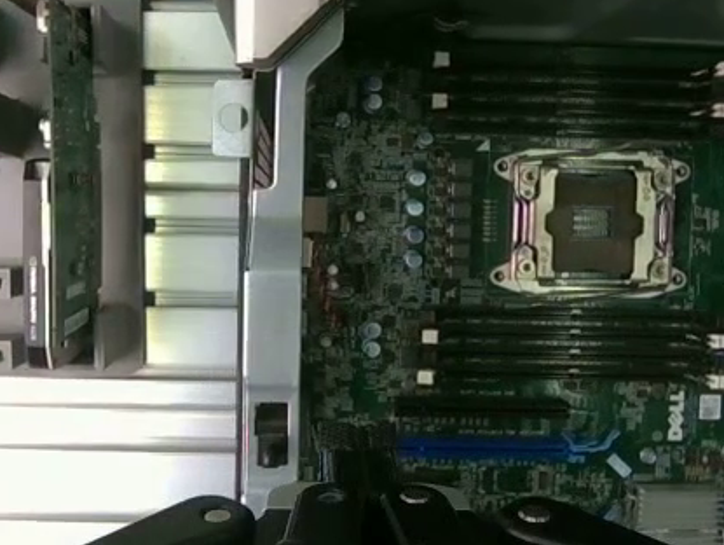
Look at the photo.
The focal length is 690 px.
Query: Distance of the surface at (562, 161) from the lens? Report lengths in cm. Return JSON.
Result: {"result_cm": 35.6}
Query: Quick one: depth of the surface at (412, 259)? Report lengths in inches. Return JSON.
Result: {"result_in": 13.7}
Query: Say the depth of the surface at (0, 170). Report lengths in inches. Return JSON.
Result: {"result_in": 13.6}
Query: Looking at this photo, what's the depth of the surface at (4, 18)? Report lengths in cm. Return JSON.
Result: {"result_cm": 34.0}
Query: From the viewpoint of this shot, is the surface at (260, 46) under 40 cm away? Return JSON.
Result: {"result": true}
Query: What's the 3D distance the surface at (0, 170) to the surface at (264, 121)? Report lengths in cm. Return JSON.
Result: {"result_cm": 20.6}
